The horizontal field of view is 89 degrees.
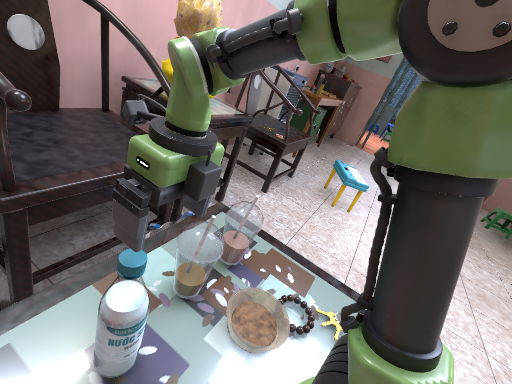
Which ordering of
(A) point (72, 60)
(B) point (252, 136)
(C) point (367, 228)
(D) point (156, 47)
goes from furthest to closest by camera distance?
(C) point (367, 228) → (B) point (252, 136) → (D) point (156, 47) → (A) point (72, 60)

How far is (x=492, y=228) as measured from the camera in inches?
140.50

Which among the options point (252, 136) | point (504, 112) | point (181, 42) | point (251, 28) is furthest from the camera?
point (252, 136)

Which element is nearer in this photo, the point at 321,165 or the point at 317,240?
the point at 317,240

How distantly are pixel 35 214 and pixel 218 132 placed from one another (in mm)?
817

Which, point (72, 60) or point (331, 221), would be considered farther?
point (331, 221)

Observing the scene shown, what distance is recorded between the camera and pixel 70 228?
116.9cm

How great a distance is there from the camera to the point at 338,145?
186.46 inches

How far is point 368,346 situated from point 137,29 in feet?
5.526

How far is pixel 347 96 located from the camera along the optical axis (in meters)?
4.038

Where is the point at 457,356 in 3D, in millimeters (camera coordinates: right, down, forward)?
(1022, 835, 1319)

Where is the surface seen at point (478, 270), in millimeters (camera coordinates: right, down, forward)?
(1943, 686, 2270)

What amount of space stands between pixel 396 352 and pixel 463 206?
94mm

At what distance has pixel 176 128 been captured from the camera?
25.2 centimetres

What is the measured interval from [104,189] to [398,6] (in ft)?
3.100

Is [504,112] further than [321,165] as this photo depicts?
No

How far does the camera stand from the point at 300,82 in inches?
104.32

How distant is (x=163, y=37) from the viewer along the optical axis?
4.974 feet

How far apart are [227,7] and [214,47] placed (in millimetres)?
1994

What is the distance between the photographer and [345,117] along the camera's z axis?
15.892 ft

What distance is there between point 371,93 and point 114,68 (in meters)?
4.525

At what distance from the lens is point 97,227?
122.6cm

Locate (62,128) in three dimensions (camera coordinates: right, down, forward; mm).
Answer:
(-735, -241, 987)
